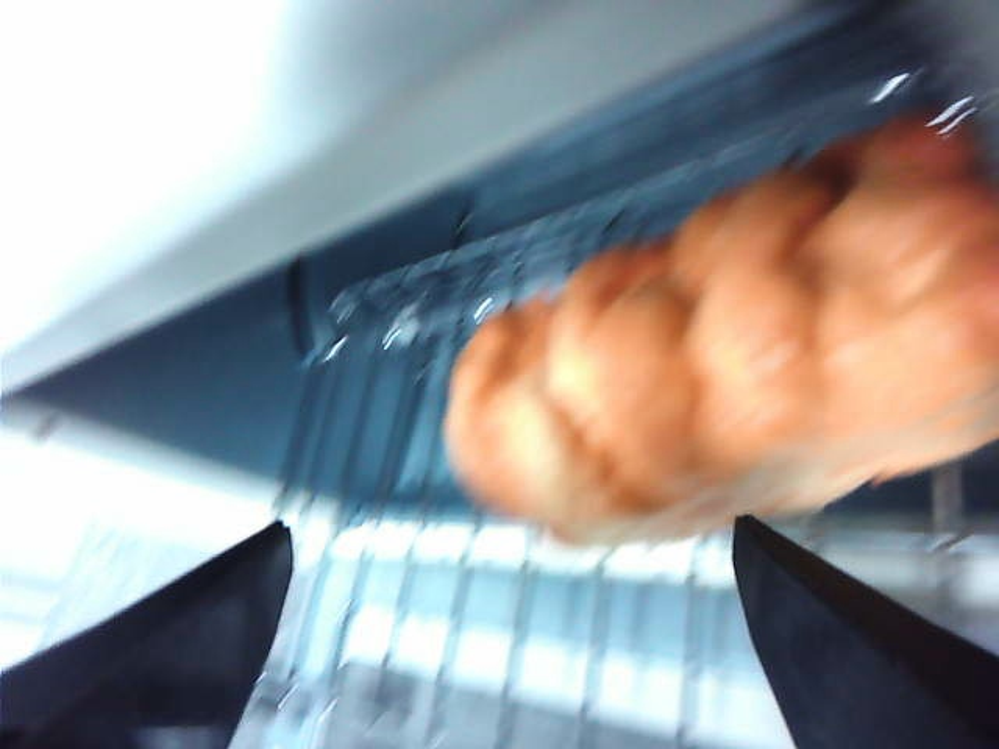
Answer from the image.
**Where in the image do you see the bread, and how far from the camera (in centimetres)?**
(734,375), 10.7 cm

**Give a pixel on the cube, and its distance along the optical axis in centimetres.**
Not found

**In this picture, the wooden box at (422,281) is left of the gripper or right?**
Not found

